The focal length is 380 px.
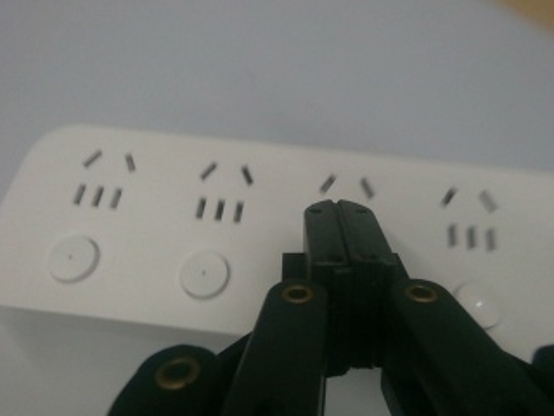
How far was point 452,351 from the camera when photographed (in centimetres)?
5.4

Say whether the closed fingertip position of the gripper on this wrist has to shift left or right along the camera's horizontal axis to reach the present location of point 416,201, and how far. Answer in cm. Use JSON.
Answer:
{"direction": "right", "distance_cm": 3.4}

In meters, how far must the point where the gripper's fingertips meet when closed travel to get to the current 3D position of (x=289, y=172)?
0.029

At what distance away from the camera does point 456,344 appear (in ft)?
0.183

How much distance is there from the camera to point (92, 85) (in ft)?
0.633

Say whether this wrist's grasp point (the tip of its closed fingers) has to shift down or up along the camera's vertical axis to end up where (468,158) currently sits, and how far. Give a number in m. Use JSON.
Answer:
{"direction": "up", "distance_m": 0.029}

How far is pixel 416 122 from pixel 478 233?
0.077 meters

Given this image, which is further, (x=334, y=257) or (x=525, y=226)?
(x=525, y=226)

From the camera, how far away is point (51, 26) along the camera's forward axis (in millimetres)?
212

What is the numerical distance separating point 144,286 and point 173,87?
0.113 m

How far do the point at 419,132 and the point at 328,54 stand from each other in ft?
0.213

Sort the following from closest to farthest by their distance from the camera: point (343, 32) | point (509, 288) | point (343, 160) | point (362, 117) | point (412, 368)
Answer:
point (412, 368), point (509, 288), point (343, 160), point (362, 117), point (343, 32)

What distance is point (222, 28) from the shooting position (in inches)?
8.23

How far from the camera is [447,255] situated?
0.386 ft

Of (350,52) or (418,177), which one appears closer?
(418,177)

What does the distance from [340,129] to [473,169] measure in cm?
6.7

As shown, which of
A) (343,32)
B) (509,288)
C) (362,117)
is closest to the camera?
(509,288)

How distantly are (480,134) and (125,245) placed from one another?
0.534 feet

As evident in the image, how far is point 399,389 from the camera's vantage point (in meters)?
0.066

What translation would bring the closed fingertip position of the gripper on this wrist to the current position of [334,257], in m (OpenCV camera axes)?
(-0.002, 0.003, -0.036)

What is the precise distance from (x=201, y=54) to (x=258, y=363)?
0.183 metres

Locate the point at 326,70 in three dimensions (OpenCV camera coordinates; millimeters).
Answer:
(26, -72, 194)

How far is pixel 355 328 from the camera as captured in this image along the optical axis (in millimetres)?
75

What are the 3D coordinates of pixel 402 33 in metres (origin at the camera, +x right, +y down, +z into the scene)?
(0.069, -0.096, 0.204)

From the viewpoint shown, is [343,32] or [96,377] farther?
[343,32]

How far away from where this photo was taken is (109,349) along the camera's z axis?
139 millimetres

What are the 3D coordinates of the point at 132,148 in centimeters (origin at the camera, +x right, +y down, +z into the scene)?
(-5.2, -2.2, 13.8)
